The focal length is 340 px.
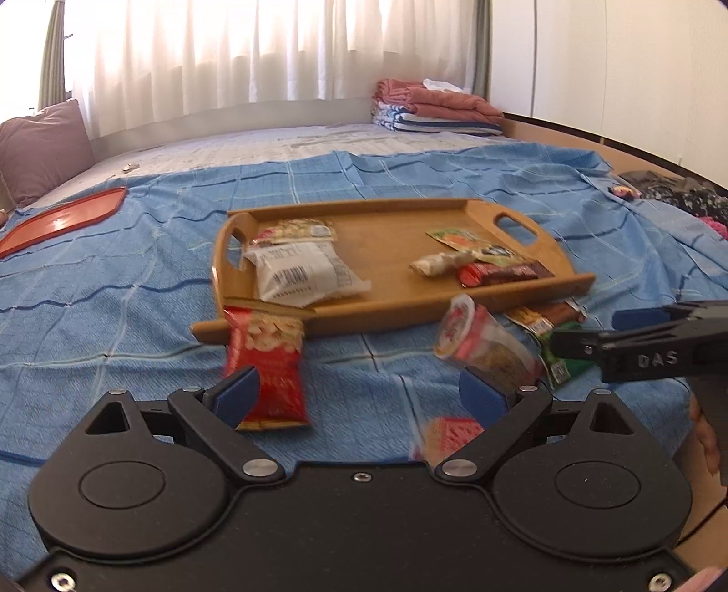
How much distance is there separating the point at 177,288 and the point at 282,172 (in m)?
0.43

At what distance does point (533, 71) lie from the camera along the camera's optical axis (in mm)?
1162

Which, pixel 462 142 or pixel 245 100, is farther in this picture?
pixel 245 100

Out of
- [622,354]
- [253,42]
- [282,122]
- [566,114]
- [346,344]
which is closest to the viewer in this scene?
[622,354]

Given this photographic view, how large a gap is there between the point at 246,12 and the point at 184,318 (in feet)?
5.45

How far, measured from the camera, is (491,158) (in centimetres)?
90.0

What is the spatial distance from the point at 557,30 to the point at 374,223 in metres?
1.39

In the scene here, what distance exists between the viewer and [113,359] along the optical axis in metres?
0.21

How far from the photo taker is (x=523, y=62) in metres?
1.20

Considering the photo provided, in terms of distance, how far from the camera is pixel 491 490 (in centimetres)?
5.2

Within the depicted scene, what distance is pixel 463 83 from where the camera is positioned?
1691mm

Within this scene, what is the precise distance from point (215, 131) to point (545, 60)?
1.59m

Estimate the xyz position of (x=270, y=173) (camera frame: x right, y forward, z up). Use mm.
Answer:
(-186, 645, 229)

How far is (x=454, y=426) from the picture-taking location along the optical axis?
177 mm

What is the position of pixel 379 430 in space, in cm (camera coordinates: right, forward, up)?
(0.9, 18.3, -8.2)

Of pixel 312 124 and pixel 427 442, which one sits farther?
pixel 312 124

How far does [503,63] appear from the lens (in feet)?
4.41

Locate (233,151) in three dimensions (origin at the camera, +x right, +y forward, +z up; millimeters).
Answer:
(-432, 1018, 451)

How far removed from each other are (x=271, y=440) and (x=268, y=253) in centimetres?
17.4

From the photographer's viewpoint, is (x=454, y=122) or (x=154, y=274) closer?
(x=154, y=274)

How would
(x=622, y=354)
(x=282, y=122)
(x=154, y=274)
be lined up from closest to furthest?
(x=622, y=354) < (x=154, y=274) < (x=282, y=122)

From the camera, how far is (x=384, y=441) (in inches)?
6.89

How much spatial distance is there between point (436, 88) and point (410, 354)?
5.472ft
